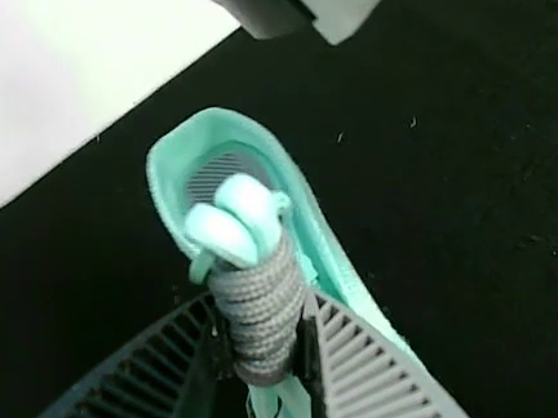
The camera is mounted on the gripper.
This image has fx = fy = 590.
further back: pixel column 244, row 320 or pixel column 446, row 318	Pixel column 446, row 318
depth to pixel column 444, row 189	40.0 cm
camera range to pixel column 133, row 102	53.2 cm
